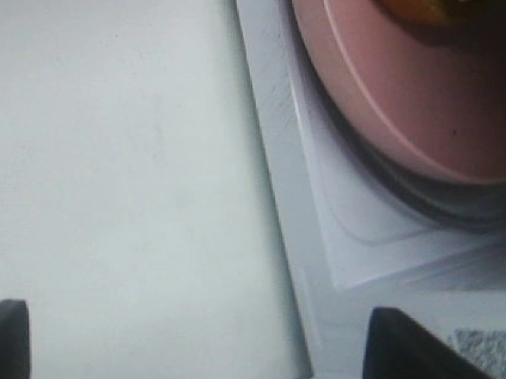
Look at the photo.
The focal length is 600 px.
Along the gripper's pointing direction, how far is the fingertip plane from the pink plate at <461, 102>?
A: 13 centimeters B: 21 centimeters C: 8 centimeters
Answer:
B
Which side of the fingers is the pink plate at <461, 102> on, and how far over?
A: 14 centimeters to the left B: 14 centimeters to the right
Answer:
B
